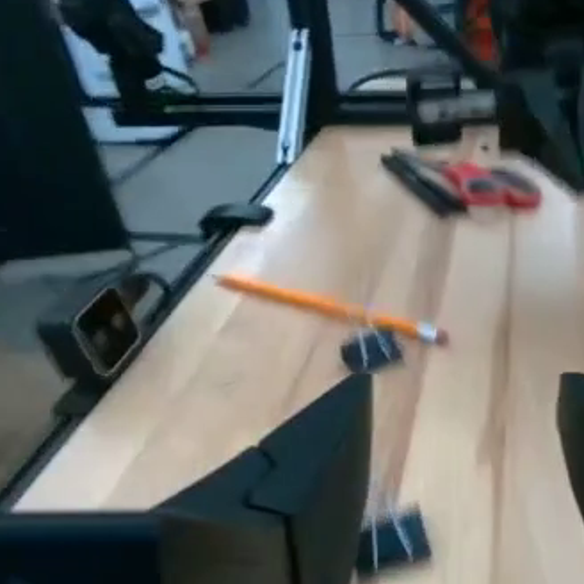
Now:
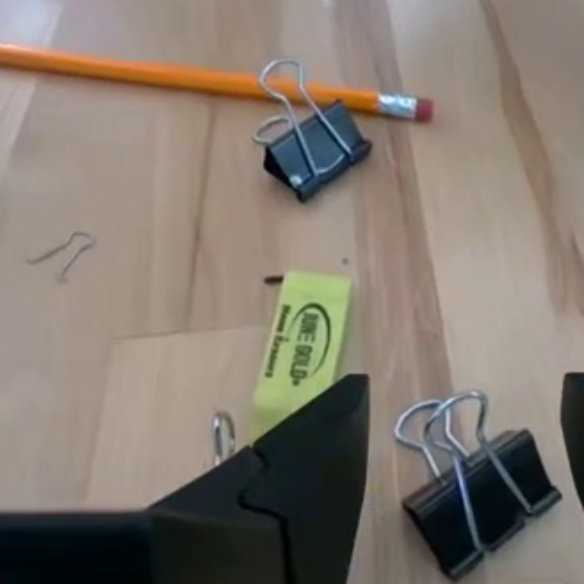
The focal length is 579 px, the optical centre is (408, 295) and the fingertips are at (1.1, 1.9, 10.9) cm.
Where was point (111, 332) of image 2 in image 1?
[238, 424]
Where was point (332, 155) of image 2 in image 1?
[376, 354]
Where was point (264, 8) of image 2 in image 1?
[375, 267]
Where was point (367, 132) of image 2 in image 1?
[404, 346]
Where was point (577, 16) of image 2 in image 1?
[566, 291]
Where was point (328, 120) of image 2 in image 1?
[380, 335]
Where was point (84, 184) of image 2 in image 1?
[249, 351]
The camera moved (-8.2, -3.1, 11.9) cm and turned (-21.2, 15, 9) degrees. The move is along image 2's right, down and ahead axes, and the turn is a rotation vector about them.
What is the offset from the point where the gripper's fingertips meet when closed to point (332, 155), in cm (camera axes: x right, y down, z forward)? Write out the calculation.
Same point in image 1: (376, 354)
Lens distortion: small
Without the rotation = (376, 354) rotated by (21.2, -15, -9) degrees = (206, 150)
Disparity in x = 206 - 332 = -126 px
Pixels from centre = 206 - 408 = -202 px
Depth = (focal length · move right - pixels from centre · move ahead) / disparity = (579 · (-8.2) - (-202) · 11.9) / (-126) = (-4747.8 - (-2403.8)) / (-126) = -2344 / (-126) = 18.6 cm
Right of the camera = (x - centre x) · depth / focal length = (332 - 408) · 18.6 / 579 = -2.4 cm
Down from the camera = (y - centre y) · depth / focal length = (155 - 295) · 18.6 / 579 = -4.5 cm
From the fingertips = (right, down, depth) - fingertips = (-2.4, -4.5, 18.6) - (1.1, 1.9, 10.9) = (-3.5, -6.4, 7.7) cm
Between the fingers? no
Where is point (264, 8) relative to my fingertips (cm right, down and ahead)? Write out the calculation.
Same point in image 1: (375, 267)
Lens distortion: small
Without the rotation = (375, 267) rotated by (21.2, -15, -9) degrees = (181, 49)
Disparity in x = 181 - 264 = -83 px
Pixels from centre = 181 - 408 = -227 px
Depth = (focal length · move right - pixels from centre · move ahead) / disparity = (579 · (-8.2) - (-227) · 11.9) / (-83) = (-4747.8 - (-2701.3)) / (-83) = -2046.5 / (-83) = 24.7 cm
Right of the camera ≈ -6.2 cm
Down from the camera ≈ -12.4 cm
From the fingertips = (right, down, depth) - fingertips = (-6.2, -12.4, 24.7) - (1.1, 1.9, 10.9) = (-7.3, -14.3, 13.8) cm
Between the fingers? no
